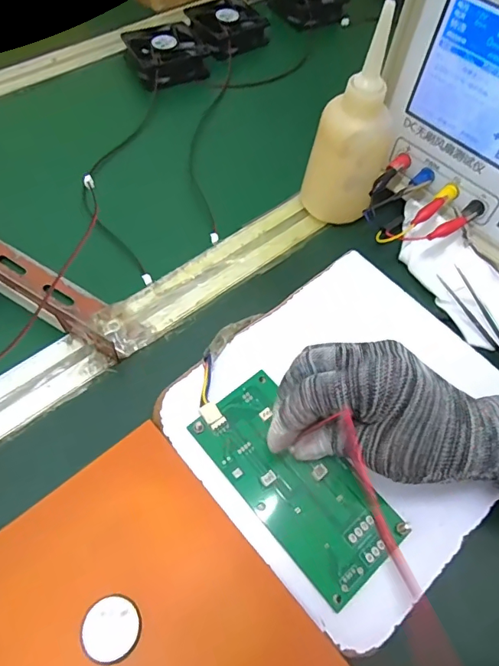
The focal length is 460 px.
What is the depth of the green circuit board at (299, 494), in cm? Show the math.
Endpoints: (224, 397), (372, 576)
Physical span ≈ 14.3 cm
Span in pixels = √((372 - 224)² + (576 - 397)²) = 232 px
Distance from the camera = focal length · physical span / span in pixels = 460 · 14.3 / 232 = 28.4 cm
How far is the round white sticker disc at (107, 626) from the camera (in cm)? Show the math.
Endpoints: (110, 595), (110, 665)
Physical span ≈ 3.6 cm
Span in pixels = 665 - 595 = 70 px
Distance from the camera = focal length · physical span / span in pixels = 460 · 3.6 / 70 = 23.7 cm
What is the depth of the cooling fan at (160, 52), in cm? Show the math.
Endpoints: (128, 64), (205, 47)
Physical span ≈ 9.0 cm
Span in pixels = √((205 - 128)² + (64 - 47)²) = 79 px
Distance from the camera = focal length · physical span / span in pixels = 460 · 9.0 / 79 = 52.4 cm
